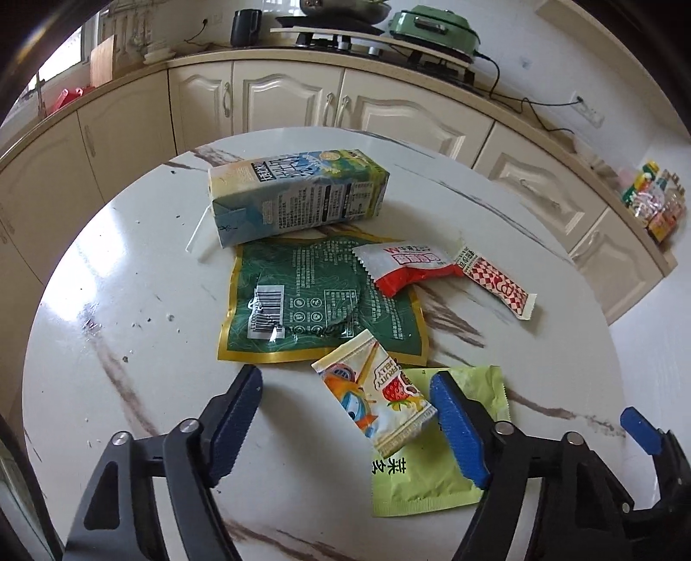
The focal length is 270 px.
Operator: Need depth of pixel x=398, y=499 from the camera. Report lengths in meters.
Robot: about 0.116 meters
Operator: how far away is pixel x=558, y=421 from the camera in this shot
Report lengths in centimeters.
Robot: about 15.8 centimeters
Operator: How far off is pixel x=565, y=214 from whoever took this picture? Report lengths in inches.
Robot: about 22.9 inches
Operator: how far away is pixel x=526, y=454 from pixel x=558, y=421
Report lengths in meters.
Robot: about 0.165 meters
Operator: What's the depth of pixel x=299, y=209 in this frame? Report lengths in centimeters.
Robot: about 18.8 centimeters
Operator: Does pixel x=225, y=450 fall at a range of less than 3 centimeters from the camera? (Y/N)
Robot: N
